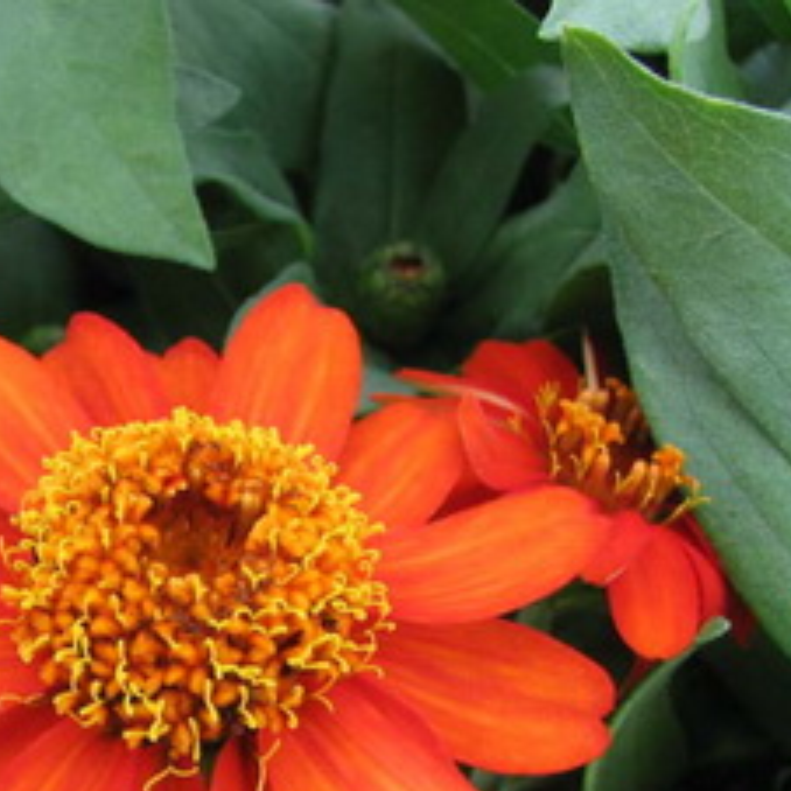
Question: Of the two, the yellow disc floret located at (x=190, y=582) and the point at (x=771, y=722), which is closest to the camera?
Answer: The yellow disc floret located at (x=190, y=582)

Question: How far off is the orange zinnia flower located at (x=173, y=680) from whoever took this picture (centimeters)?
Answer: 15.5 cm

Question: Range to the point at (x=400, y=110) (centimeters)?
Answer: 20.7 cm

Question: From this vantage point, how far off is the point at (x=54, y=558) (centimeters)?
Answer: 15.9 cm

